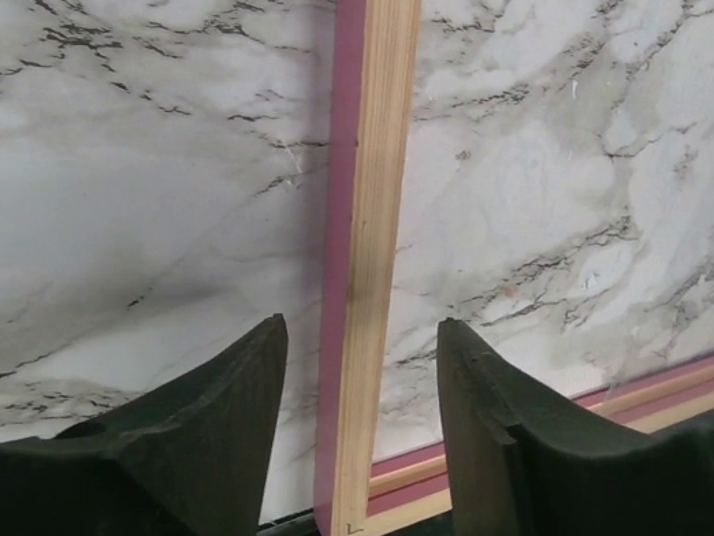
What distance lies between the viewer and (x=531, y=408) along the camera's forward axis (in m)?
0.083

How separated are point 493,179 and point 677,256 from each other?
0.462 feet

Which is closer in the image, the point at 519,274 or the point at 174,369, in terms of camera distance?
the point at 174,369

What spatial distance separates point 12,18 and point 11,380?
0.094m

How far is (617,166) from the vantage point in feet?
0.716

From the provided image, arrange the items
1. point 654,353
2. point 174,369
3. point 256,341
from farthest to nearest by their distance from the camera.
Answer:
point 654,353, point 174,369, point 256,341

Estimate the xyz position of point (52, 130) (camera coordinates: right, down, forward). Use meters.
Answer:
(-0.072, -0.033, 0.130)

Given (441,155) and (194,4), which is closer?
(194,4)

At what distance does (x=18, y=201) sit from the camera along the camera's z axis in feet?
0.439

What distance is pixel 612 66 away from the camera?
0.194 m

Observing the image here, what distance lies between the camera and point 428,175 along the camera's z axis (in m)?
0.181

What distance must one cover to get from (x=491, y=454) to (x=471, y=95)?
134 mm

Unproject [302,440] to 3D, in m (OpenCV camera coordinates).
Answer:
(-0.021, 0.067, 0.210)

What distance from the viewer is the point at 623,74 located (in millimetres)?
198

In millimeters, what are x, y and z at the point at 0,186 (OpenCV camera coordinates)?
(-85, -19, 131)

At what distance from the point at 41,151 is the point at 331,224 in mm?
79

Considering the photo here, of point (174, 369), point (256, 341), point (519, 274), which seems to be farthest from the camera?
point (519, 274)

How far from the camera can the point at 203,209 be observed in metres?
0.154

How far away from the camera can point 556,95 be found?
0.188 metres

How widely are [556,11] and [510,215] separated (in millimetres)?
73

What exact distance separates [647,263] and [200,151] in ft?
0.719

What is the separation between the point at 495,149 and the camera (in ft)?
0.616

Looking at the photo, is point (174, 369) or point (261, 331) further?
point (174, 369)
